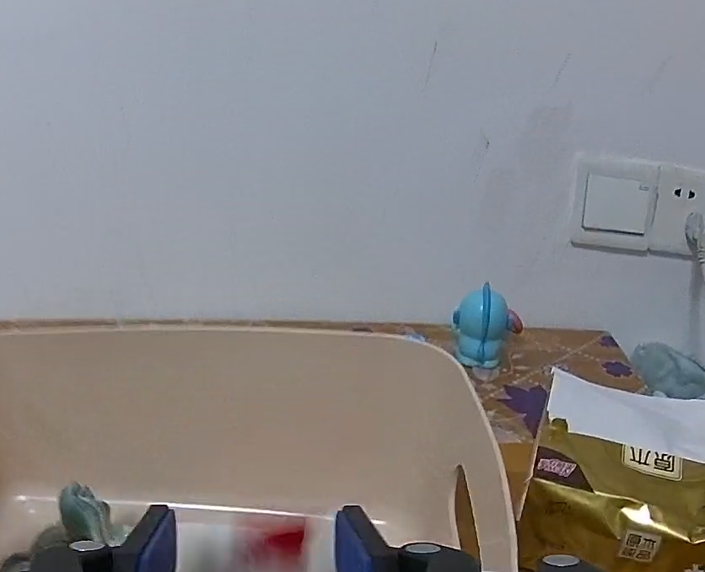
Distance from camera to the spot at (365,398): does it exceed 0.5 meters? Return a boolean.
false

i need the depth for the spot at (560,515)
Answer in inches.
11.7 inches

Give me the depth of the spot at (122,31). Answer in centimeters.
52.0 centimeters

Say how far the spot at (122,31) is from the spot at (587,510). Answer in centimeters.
52.9 centimeters

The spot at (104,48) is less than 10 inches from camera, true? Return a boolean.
false

